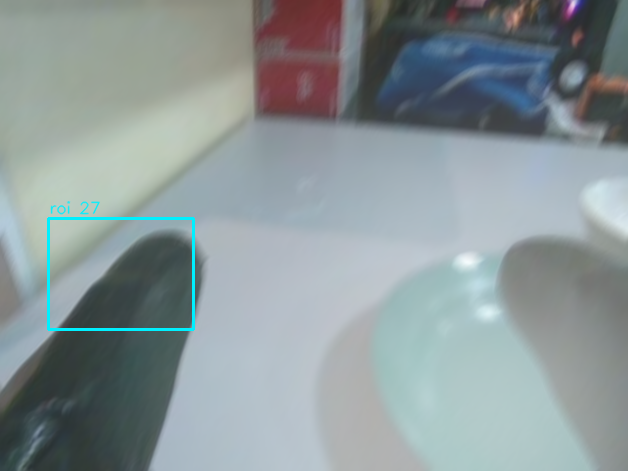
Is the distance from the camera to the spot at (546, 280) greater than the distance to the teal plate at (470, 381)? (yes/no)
No

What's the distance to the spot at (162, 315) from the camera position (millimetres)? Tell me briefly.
About 78 millimeters.

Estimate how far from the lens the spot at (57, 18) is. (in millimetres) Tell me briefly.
355 millimeters or so.

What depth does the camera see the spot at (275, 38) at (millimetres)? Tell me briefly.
766 millimeters or so.

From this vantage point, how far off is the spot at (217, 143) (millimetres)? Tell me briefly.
Somewhere near 684 millimeters.

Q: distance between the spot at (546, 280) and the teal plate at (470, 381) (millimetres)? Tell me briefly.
Close to 213 millimeters.

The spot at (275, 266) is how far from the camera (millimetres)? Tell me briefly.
Approximately 388 millimeters.

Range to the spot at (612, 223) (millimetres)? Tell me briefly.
About 395 millimeters.

